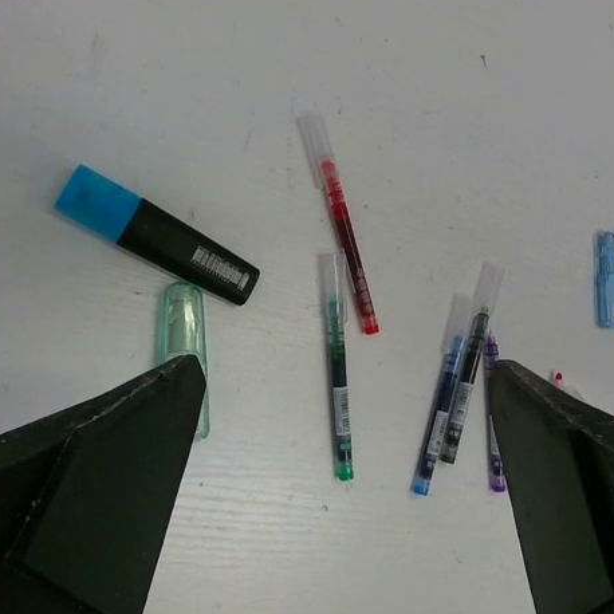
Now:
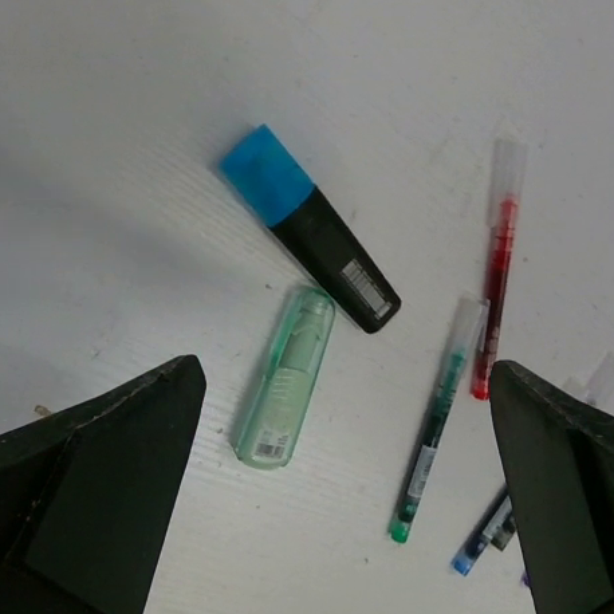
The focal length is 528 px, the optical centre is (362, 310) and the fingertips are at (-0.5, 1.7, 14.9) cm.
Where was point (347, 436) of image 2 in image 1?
[261, 400]
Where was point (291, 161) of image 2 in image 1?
[113, 186]
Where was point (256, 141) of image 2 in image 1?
[77, 178]
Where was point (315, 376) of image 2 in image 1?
[204, 353]
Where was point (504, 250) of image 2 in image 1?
[338, 202]
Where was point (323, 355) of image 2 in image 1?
[205, 334]
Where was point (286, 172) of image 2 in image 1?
[111, 194]
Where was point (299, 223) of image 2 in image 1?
[138, 230]
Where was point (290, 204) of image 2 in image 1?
[124, 218]
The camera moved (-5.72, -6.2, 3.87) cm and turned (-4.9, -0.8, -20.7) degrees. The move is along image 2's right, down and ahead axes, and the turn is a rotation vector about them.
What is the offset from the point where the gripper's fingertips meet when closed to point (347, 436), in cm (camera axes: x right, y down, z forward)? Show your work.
In image 1: (261, 400)
Lens distortion: small
Corrected for the turn = (261, 400) rotated by (4.9, 0.8, 20.7) degrees = (252, 315)
Parallax in y = 315 − 436 = -121 px
Pixels from centre = 315 − 310 = 5 px
Depth = (focal length × move down − pixels from centre × move ahead) ÷ parallax = (528 × (-6.2) − 5 × 3.87) ÷ (-121) = (-3273.6 − 19.35) ÷ (-121) = -3292.95 ÷ (-121) = 27.2 cm
Right of the camera = (x − centre x) × depth ÷ focal length = (347 − 362) × 27.2 ÷ 528 = -0.8 cm
Down from the camera = (y − centre y) × depth ÷ focal length = (436 − 310) × 27.2 ÷ 528 = 6.5 cm
Offset = (right, down, depth) − fingertips = (-0.8, 6.5, 27.2) − (-0.5, 1.7, 14.9) = (-0.3, 4.8, 12.3) cm
Between the fingers? no
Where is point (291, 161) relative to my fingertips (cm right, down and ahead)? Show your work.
In image 1: (113, 186)
Lens distortion: small
Corrected for the turn = (113, 186) rotated by (4.9, 0.8, 20.7) degrees = (184, 57)
Parallax in x = 184 − 291 = -107 px
Pixels from centre = 184 − 362 = -178 px
Depth = (focal length × move right − pixels from centre × move ahead) ÷ parallax = (528 × (-5.72) − (-178) × 3.87) ÷ (-107) = (-3020.16 − (-688.86)) ÷ (-107) = -2331.3 ÷ (-107) = 21.8 cm
Right of the camera = (x − centre x) × depth ÷ focal length = (291 − 362) × 21.8 ÷ 528 = -2.9 cm
Down from the camera = (y − centre y) × depth ÷ focal length = (161 − 310) × 21.8 ÷ 528 = -6.2 cm
Offset = (right, down, depth) − fingertips = (-2.9, -6.2, 21.8) − (-0.5, 1.7, 14.9) = (-2.4, -7.9, 6.9) cm
Between the fingers? no
